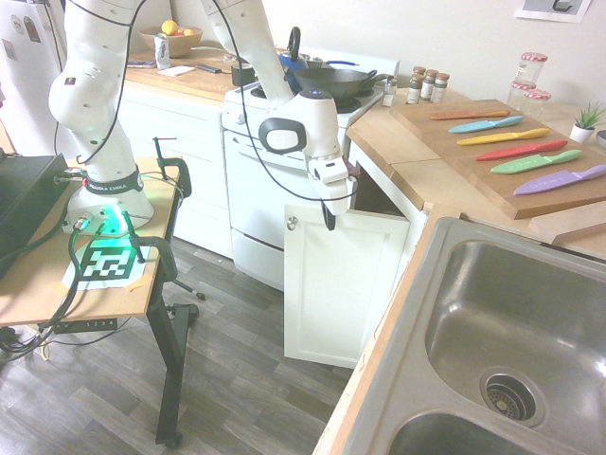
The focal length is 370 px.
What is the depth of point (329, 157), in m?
0.835
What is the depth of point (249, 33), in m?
0.693
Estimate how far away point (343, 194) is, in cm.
83.0
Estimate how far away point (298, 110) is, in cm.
78.5
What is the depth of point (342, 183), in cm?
82.4
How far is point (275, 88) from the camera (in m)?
0.862
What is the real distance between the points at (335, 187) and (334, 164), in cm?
5.1
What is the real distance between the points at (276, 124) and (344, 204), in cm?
22.9
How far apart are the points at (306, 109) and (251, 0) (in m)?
0.219
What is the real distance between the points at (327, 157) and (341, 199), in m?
0.098
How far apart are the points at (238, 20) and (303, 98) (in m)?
0.188
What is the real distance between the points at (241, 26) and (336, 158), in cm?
32.4
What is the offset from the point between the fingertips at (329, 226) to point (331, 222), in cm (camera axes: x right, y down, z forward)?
0.4, -1.0, -1.7
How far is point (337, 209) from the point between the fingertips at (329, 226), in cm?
14.6
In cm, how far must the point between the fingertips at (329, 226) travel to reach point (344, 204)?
15.4
